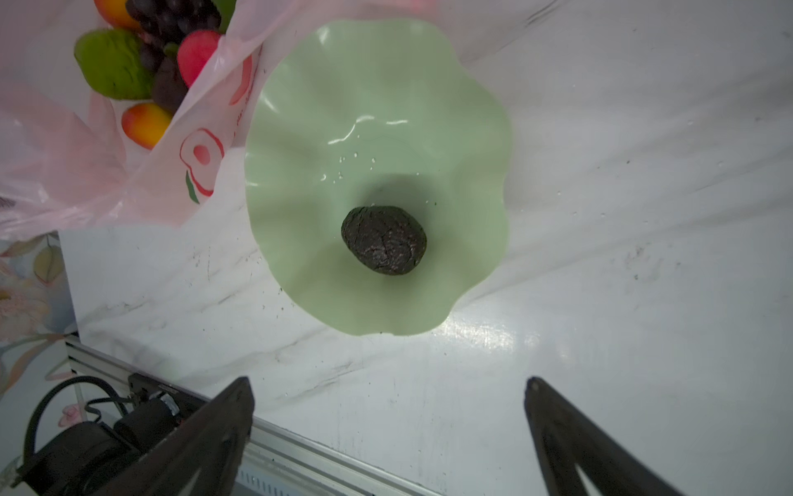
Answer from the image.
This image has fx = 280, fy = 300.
- With y pointing up, when moving the mouse from the dark fruit @ (x=384, y=236) to the green fruit @ (x=117, y=75), is the vertical offset negative or positive?
A) positive
B) negative
- A
- If a hook dragged the green fruit @ (x=117, y=75) horizontally until it reached the nearer side edge of the picture, would it move left or right?
A) left
B) right
- A
- If I drag the green fruit @ (x=117, y=75) straight toward the dark fruit @ (x=384, y=236), which way does it move in the image, left or right?
A) left
B) right
- B
